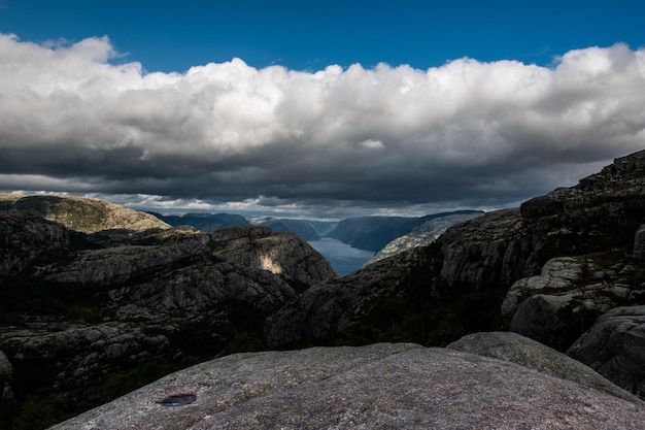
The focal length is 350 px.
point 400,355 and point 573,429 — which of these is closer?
point 573,429

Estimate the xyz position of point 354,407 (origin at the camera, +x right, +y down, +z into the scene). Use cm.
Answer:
(181, 1076, 1967)

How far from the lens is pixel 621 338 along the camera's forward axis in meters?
40.7

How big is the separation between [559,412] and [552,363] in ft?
45.2

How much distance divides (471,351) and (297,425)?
71.0ft

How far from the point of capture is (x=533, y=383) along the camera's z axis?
74.2 ft

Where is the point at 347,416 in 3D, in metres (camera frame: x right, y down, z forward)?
(1.35, 10.75, 18.84)

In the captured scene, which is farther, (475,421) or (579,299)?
(579,299)

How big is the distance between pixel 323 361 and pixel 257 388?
267 inches

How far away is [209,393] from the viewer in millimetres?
27047

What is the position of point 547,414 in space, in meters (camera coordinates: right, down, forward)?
(11.54, 10.19, 18.05)

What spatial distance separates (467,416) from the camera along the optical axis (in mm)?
17922

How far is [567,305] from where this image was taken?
6097cm

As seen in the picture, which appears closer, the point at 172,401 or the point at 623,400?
the point at 623,400

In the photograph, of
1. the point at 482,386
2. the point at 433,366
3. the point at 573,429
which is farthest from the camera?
the point at 433,366

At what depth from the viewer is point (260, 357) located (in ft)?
117

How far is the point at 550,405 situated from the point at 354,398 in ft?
34.9

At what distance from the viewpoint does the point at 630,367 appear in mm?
37969

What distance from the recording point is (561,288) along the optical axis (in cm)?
7488

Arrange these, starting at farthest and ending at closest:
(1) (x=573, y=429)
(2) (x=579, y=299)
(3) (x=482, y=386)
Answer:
(2) (x=579, y=299)
(3) (x=482, y=386)
(1) (x=573, y=429)

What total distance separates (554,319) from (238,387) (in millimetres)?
56847

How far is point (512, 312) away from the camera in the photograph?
7300 cm

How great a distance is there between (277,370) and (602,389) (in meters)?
24.8
